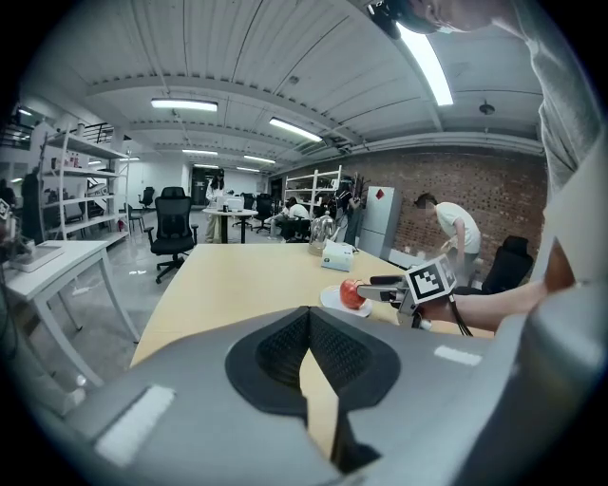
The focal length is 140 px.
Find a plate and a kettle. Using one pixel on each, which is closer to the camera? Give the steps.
Plate: at (330, 296), depth ≈ 39.8 cm
Kettle: at (324, 228), depth ≈ 74.6 cm
Depths: 39.8 < 74.6
Closer to the camera: plate
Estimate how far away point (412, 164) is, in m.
2.21
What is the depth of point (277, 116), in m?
2.40
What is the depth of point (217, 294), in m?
0.34
